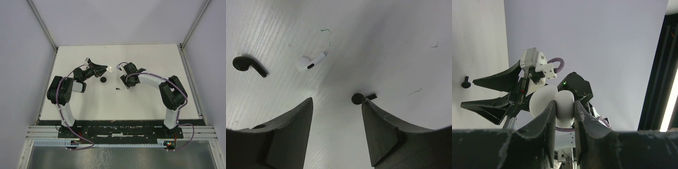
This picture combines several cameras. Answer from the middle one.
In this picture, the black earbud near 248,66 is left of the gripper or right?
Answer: left
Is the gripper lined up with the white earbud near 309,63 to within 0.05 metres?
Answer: Yes
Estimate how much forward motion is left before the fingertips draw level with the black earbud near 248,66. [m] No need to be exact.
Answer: 0.02
